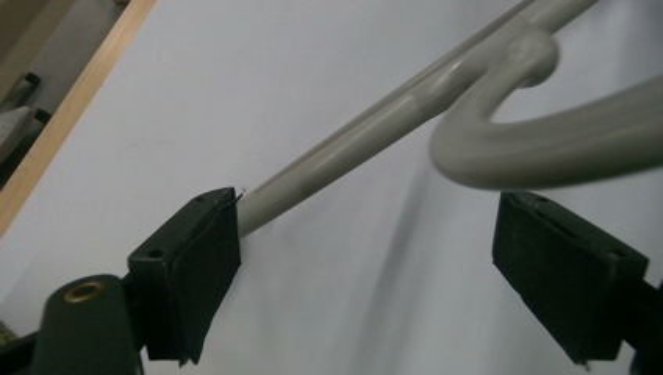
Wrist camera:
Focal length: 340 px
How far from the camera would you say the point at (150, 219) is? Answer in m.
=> 0.251
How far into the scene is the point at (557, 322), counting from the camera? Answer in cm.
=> 7.5
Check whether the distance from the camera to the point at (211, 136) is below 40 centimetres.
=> yes
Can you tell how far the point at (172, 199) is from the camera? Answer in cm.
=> 25.1
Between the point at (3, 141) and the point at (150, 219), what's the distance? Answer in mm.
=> 1615
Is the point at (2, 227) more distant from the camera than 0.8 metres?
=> no
